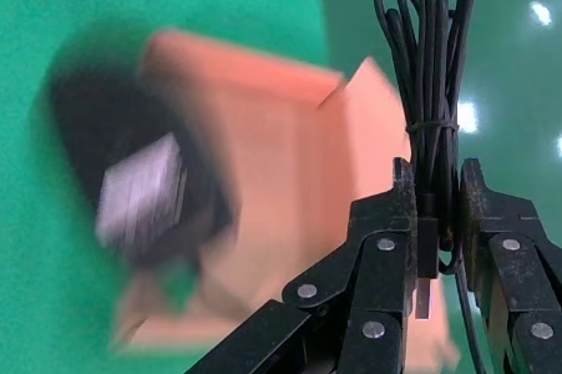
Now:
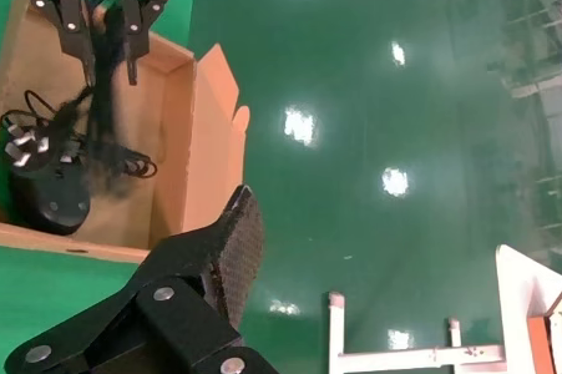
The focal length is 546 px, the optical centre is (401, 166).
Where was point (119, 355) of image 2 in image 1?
on the gripper
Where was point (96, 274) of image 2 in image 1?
hidden
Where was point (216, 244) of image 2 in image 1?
on the gripper
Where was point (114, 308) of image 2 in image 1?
on the gripper
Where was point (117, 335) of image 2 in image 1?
on the gripper
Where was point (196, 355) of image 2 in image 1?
on the gripper
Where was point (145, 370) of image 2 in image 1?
on the gripper
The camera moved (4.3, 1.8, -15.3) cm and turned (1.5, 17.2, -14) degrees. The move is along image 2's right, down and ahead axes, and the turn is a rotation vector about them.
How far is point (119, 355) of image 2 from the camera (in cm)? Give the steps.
In image 1: it moves with the camera, so can't triangulate
Estimated depth: about 9.1 cm
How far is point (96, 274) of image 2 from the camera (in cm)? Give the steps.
In image 1: hidden, so can't triangulate
Estimated depth: about 52.4 cm
